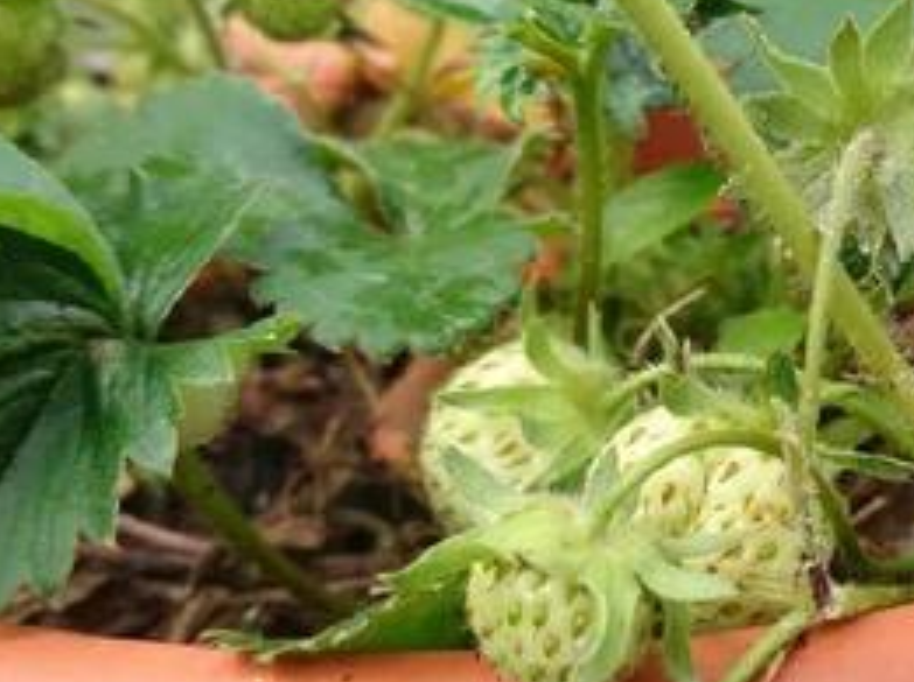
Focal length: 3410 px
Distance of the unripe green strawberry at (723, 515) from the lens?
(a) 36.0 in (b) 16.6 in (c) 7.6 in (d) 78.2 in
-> (b)
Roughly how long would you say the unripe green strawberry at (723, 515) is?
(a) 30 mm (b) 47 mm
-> (a)
